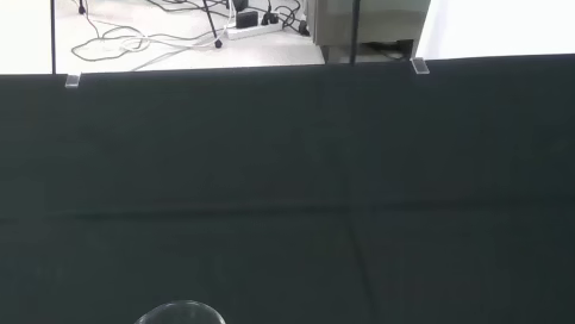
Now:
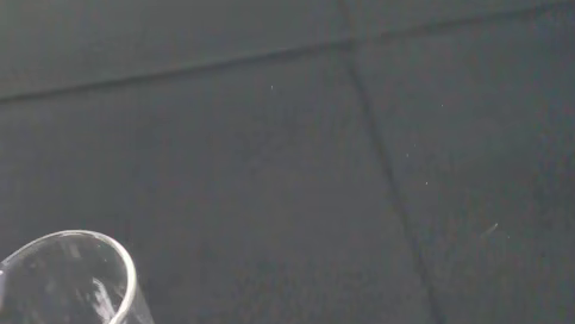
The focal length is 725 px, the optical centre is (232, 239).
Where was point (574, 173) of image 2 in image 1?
[489, 312]
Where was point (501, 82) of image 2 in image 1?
[448, 248]
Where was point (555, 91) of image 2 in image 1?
[482, 259]
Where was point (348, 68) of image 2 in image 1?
[348, 225]
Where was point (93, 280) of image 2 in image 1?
out of view
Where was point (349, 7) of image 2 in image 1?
[351, 184]
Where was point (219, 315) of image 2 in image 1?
out of view
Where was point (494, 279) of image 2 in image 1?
out of view
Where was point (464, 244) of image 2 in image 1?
out of view
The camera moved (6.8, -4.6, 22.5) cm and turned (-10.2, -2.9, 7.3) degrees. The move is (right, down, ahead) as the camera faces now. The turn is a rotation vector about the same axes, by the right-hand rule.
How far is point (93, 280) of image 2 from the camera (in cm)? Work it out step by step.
Same point in image 1: out of view, so can't triangulate
Depth by eye: about 34.2 cm
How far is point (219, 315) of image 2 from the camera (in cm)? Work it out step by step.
Same point in image 1: out of view, so can't triangulate
Depth by eye: about 40.9 cm
